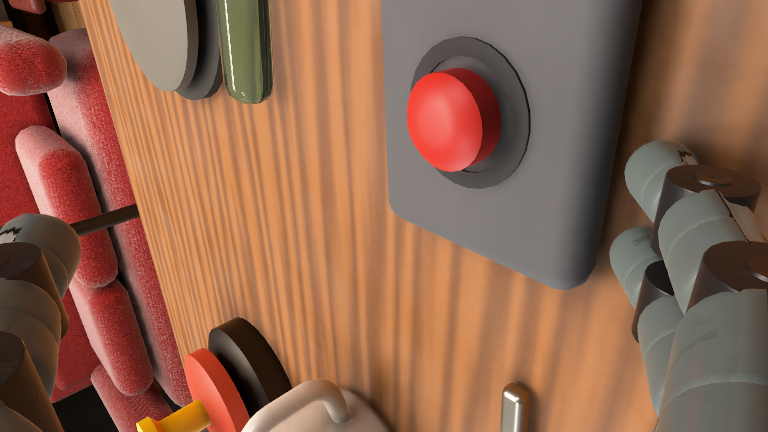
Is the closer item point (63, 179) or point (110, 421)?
point (63, 179)

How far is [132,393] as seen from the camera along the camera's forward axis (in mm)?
2725

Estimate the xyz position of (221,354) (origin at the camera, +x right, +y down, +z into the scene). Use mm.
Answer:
(-127, 109, 407)

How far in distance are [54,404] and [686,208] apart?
578.8cm

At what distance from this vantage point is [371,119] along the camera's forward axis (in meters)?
0.212

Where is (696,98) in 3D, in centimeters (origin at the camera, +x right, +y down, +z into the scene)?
(7.3, -2.7, 12.0)

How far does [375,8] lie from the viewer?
0.619ft

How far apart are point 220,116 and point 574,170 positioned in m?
0.246

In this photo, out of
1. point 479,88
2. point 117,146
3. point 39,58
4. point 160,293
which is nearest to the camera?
point 479,88

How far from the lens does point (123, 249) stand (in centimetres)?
244.7

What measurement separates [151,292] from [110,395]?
2.984ft

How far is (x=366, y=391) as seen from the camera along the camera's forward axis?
298 mm

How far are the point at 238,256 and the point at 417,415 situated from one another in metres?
0.184

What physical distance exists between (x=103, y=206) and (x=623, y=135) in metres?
2.673

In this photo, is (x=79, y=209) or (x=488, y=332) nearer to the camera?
(x=488, y=332)

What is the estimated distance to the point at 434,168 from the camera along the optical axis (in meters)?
0.168

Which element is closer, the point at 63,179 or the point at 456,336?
the point at 456,336

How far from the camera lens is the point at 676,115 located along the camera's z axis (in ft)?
0.410

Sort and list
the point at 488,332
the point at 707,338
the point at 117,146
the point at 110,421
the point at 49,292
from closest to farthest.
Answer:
the point at 707,338 < the point at 49,292 < the point at 488,332 < the point at 117,146 < the point at 110,421

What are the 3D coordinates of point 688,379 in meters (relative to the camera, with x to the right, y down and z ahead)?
(0.034, 0.018, 0.058)

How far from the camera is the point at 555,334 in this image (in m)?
0.177

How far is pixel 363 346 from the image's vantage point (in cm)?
28.3

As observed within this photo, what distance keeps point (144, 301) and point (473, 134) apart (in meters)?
2.740
